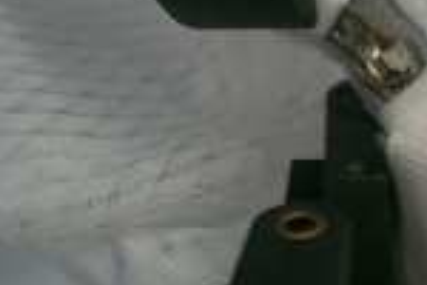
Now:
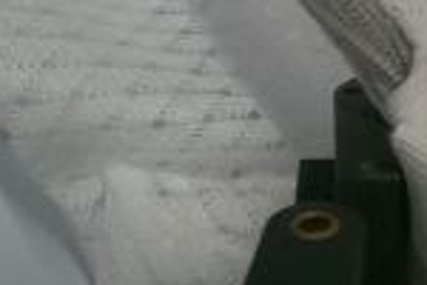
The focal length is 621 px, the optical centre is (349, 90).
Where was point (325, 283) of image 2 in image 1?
on the gripper
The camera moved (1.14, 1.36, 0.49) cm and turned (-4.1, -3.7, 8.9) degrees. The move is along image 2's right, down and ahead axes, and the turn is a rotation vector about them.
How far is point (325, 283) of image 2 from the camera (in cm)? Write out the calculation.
Match in image 1: it moves with the camera, so can't triangulate
Depth by eye: about 6.1 cm
